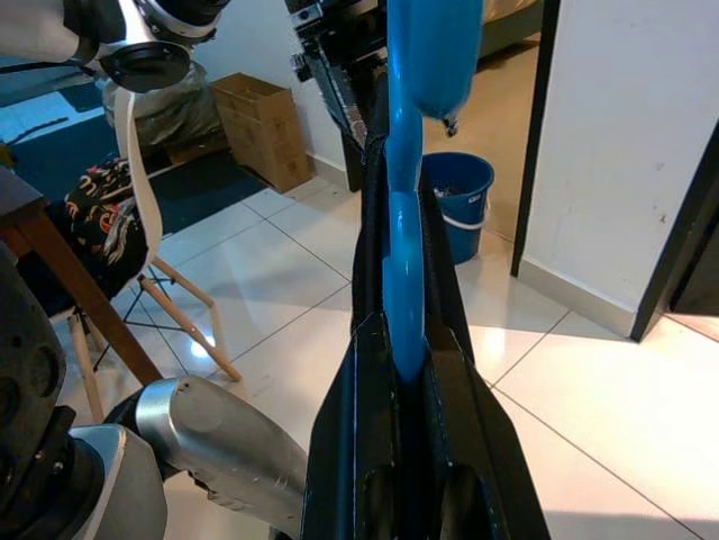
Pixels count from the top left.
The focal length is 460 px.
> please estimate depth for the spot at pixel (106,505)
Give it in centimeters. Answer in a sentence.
The distance between the camera and the spot at pixel (106,505) comes out to 27.4 cm.
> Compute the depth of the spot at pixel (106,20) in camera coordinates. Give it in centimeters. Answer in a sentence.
The depth of the spot at pixel (106,20) is 31.4 cm.
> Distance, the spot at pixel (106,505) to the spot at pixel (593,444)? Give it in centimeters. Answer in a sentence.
The vector from the spot at pixel (106,505) to the spot at pixel (593,444) has a length of 97.6 cm.
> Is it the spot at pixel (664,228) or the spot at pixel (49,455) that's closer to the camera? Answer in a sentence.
Of the spot at pixel (664,228) and the spot at pixel (49,455), the one in front from the camera's view is the spot at pixel (49,455).
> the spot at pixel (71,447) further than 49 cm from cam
Nope.
